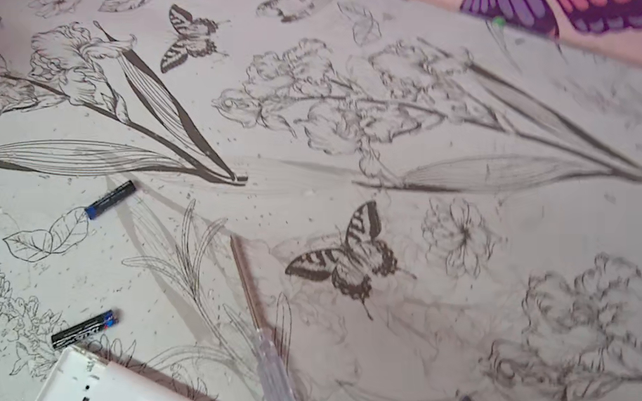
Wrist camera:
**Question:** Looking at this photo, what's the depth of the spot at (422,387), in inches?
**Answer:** roughly 12.9 in

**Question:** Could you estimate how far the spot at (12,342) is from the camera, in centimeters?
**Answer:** roughly 29.6 cm

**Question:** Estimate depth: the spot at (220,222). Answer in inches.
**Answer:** roughly 14.3 in

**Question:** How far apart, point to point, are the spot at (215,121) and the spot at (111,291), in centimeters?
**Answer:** roughly 16.5 cm

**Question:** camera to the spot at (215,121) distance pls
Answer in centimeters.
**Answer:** roughly 41.3 cm

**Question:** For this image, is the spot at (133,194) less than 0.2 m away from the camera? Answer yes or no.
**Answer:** no

